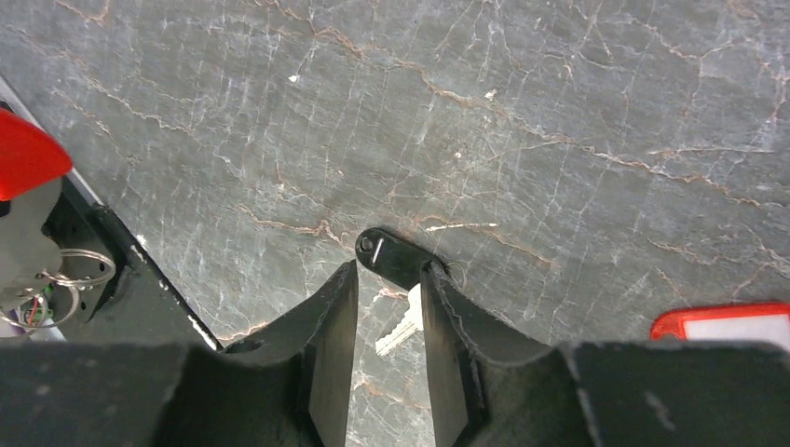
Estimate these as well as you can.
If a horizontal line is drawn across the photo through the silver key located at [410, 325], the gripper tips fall above it.
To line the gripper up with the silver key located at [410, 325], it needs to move 0.010 m right.
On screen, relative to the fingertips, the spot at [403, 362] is lower.
